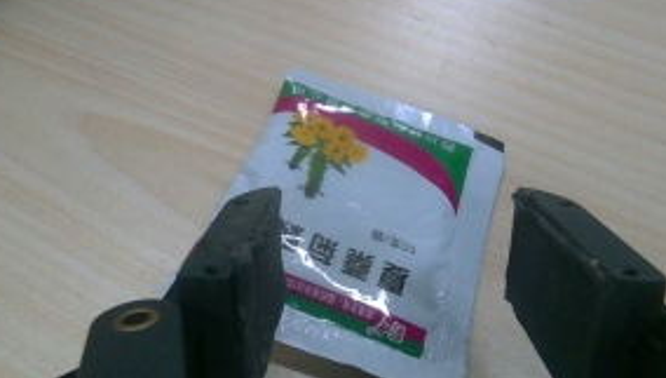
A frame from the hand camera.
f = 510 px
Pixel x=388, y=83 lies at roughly 6.6 inches from the camera.
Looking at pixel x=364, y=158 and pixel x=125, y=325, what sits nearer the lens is pixel x=125, y=325.
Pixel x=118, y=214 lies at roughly 5.2 inches from the camera.
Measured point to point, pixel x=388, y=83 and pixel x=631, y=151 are 3.2 inches apart.
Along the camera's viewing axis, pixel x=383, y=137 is 5.6 inches out.
